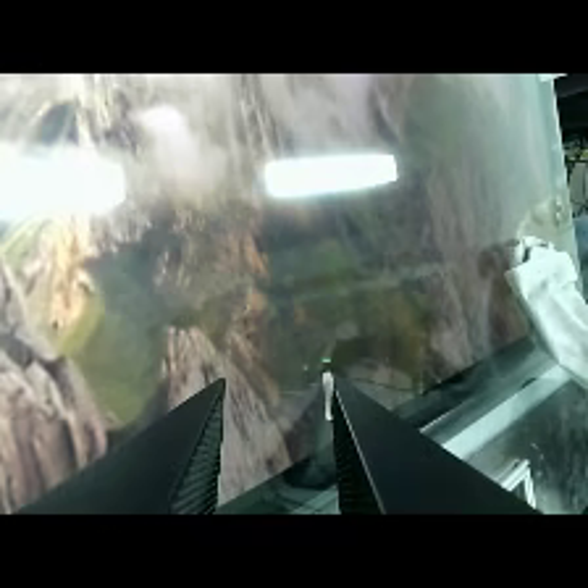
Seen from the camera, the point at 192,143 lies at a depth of 53.3 centimetres.
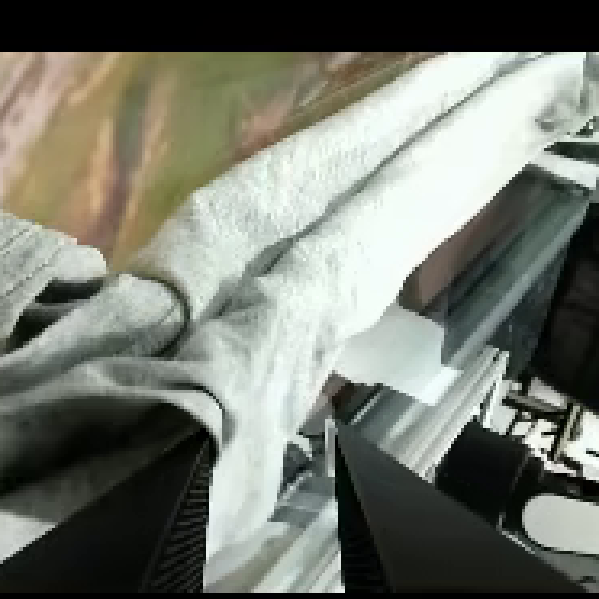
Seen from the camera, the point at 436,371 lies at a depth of 71.4 centimetres.
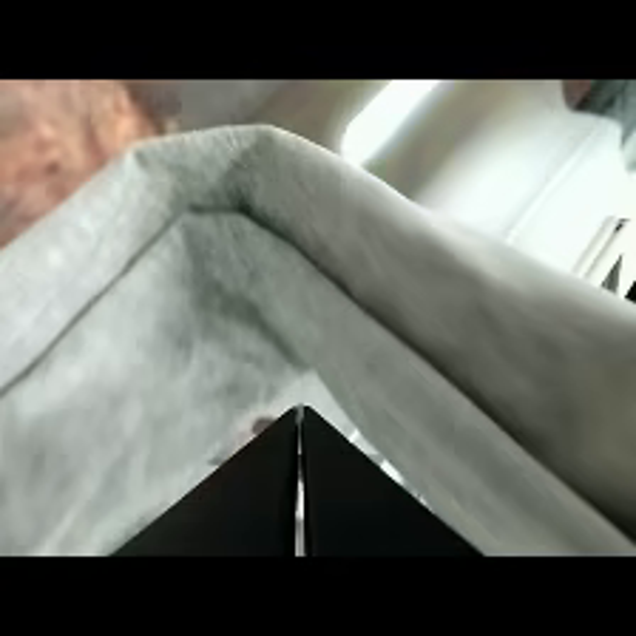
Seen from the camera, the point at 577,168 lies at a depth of 50.6 centimetres.
